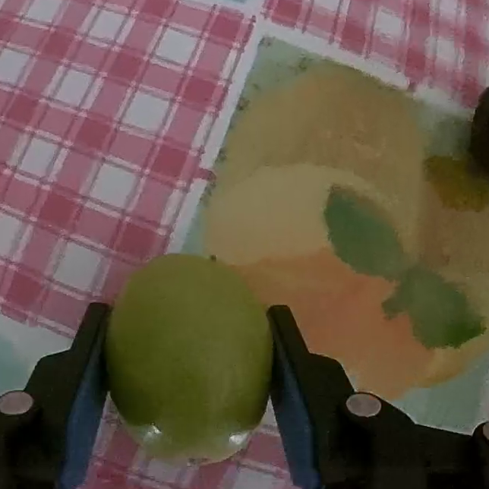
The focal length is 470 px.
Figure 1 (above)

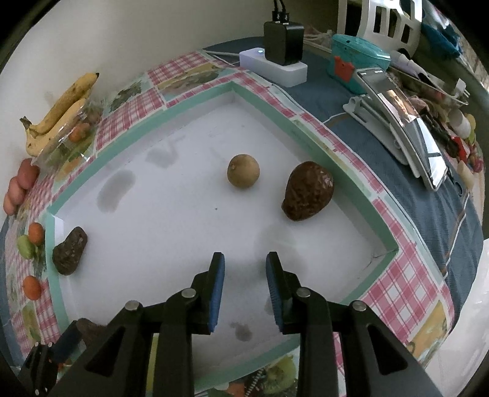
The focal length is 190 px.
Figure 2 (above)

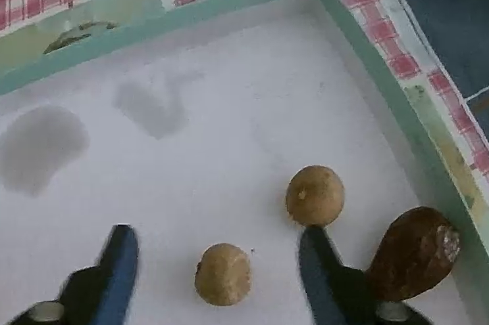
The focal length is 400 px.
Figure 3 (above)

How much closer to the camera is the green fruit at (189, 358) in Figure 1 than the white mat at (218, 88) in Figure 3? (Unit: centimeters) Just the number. 12.7
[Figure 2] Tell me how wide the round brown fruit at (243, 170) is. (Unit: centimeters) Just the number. 2.5
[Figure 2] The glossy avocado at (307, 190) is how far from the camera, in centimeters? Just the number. 12.0
